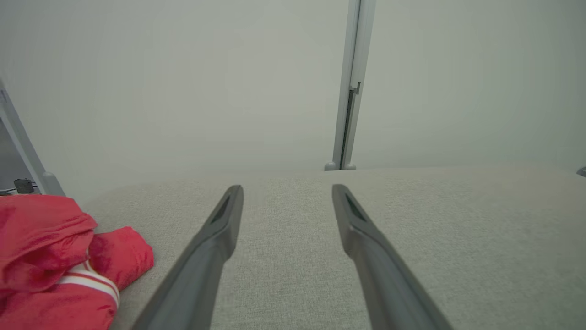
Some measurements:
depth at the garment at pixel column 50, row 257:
16.0 centimetres
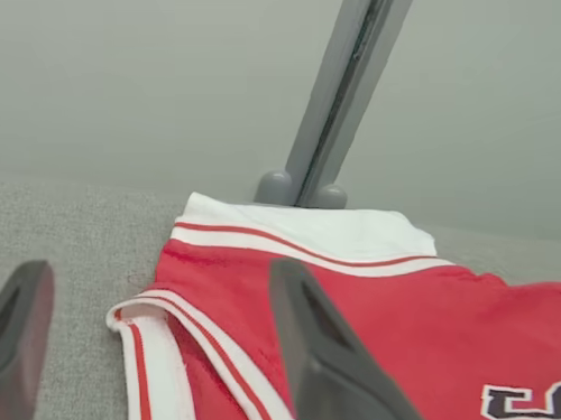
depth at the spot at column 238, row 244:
27.5 centimetres
